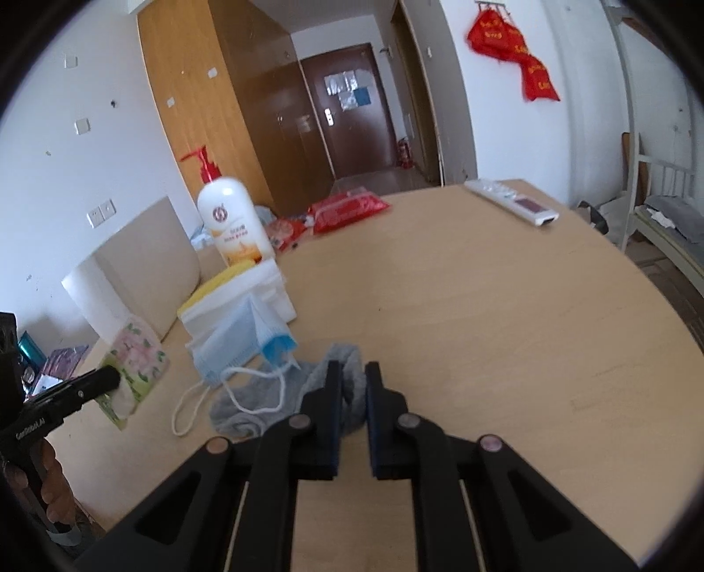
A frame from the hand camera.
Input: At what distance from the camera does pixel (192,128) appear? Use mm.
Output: about 1234 millimeters
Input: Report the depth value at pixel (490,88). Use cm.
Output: about 96.8 centimeters
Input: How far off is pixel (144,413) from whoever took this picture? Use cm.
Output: about 20.7 centimeters
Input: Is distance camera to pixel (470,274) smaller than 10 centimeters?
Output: no
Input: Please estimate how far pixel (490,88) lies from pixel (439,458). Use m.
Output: about 1.652 meters
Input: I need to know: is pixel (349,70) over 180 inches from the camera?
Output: no
